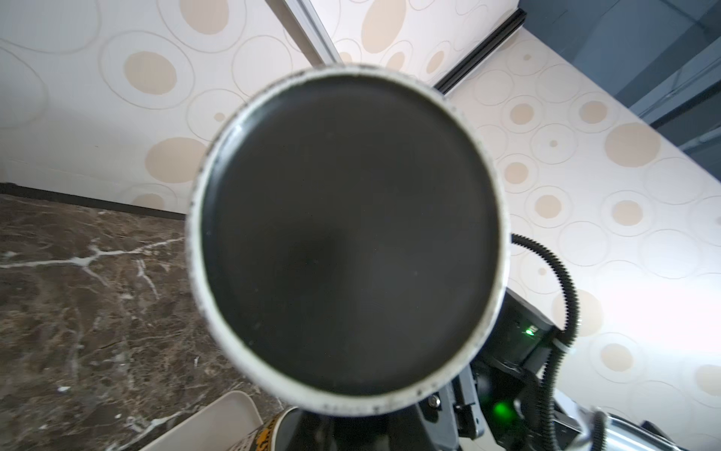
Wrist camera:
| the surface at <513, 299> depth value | 9 in |
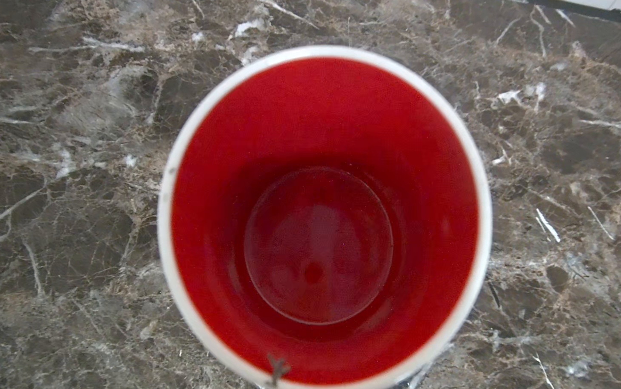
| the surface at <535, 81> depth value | 9 in |
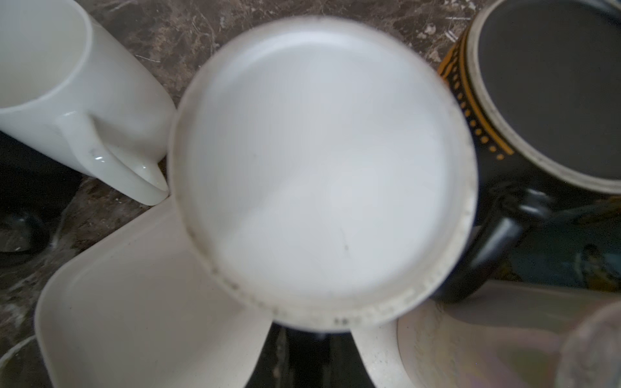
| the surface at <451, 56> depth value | 4 in |
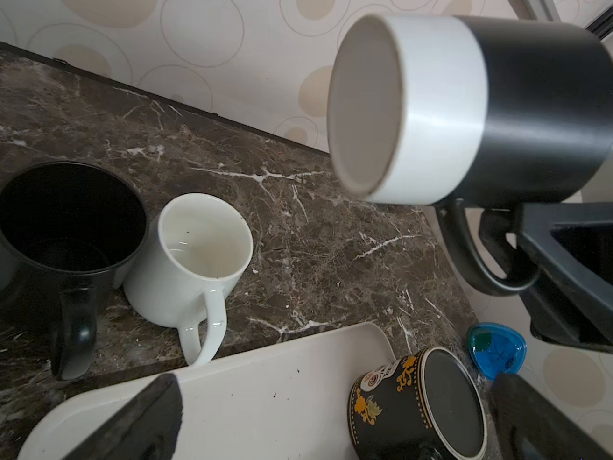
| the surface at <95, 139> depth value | 14 in |
